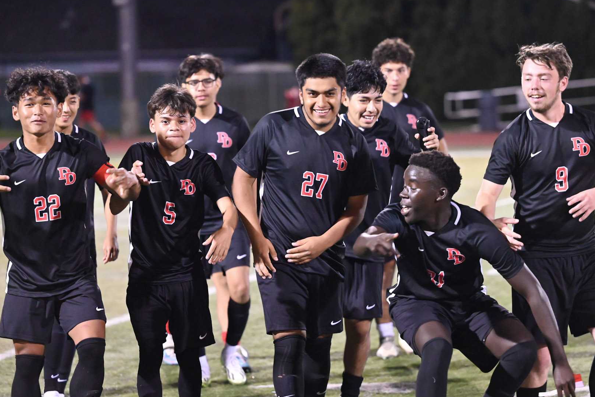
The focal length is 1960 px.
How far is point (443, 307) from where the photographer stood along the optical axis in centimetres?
967

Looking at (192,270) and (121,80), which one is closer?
(192,270)

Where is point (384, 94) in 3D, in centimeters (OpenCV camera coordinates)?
(64, -77, 1456)

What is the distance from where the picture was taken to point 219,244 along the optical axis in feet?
33.3

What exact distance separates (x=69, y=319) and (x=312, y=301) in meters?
1.35

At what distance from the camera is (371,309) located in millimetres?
11514

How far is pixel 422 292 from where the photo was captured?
31.9ft

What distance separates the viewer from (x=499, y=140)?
10.2 metres

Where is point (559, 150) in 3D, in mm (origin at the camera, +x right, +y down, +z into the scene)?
(1349, -248, 10099)

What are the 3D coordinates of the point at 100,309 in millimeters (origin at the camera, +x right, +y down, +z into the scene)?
(-1009, 568, 10069)

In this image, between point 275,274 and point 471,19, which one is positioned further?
point 471,19

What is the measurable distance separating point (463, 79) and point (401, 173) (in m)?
51.0

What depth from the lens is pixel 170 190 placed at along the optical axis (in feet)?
34.4

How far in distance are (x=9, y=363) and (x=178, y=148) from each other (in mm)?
4411

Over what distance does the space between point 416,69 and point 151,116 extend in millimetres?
56020

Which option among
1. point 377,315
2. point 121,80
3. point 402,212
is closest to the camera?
point 402,212

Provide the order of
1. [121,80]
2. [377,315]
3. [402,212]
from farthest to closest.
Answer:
[121,80] > [377,315] > [402,212]

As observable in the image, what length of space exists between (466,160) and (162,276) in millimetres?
31680

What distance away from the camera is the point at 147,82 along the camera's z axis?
73.7 m

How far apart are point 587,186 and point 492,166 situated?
514mm

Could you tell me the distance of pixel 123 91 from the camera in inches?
2424

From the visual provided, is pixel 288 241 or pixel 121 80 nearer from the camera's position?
pixel 288 241

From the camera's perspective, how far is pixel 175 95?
1069 centimetres
